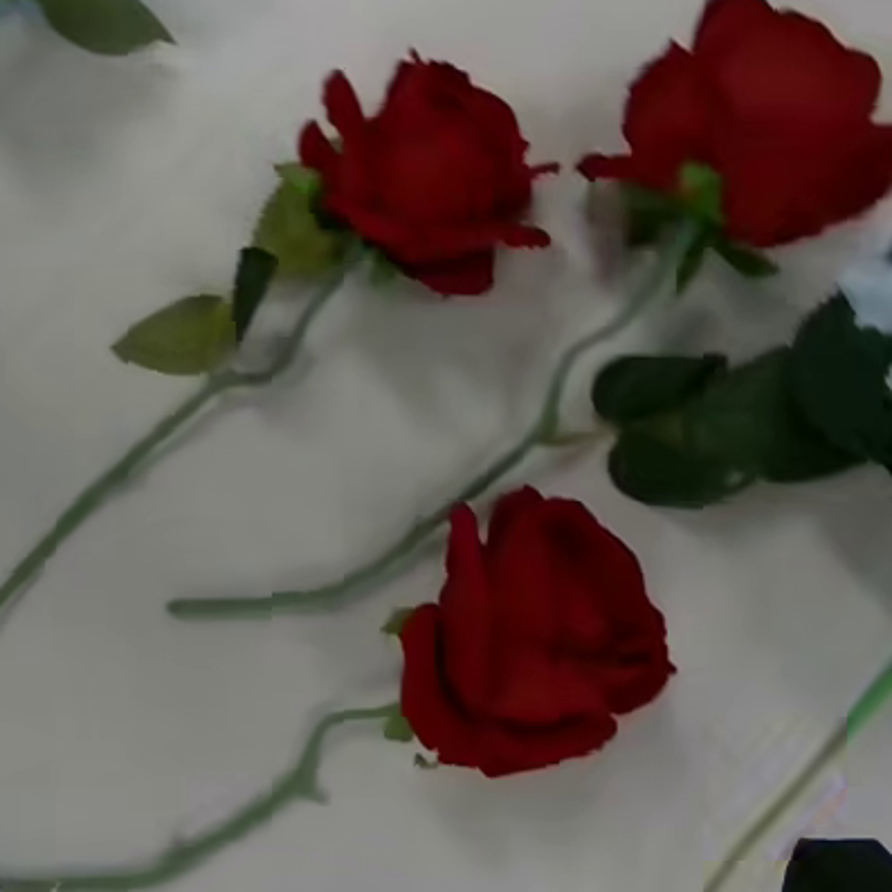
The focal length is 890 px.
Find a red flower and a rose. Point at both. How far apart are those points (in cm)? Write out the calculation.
Red flower: at (538, 641), depth ≈ 24.8 cm
Rose: at (789, 126), depth ≈ 25.0 cm
Offset in the image plane ≈ 16.3 cm
Depth offset = 25.0 − 24.8 = 0.2 cm
Straight-line distance = √(offset in the image plane² + depth offset²) = √(16.3² + 0.2²) = 16.3 cm
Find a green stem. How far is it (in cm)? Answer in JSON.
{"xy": [306, 776], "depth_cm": 32.5}
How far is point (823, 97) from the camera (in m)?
0.250
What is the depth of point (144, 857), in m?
0.340
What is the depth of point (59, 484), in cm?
37.5
